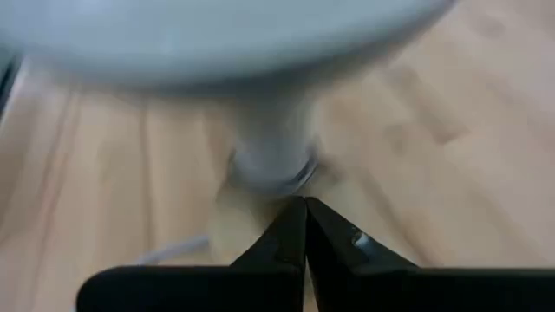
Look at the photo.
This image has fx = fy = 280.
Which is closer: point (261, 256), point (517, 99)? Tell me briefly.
Going with point (261, 256).
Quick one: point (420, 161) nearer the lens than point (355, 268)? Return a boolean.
False
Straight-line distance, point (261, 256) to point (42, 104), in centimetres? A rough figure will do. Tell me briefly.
About 33 cm.
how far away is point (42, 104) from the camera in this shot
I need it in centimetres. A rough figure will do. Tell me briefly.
Maybe 28 cm.
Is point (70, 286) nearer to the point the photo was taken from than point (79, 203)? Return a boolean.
True
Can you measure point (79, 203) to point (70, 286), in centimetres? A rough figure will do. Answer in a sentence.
My estimate is 6 cm.
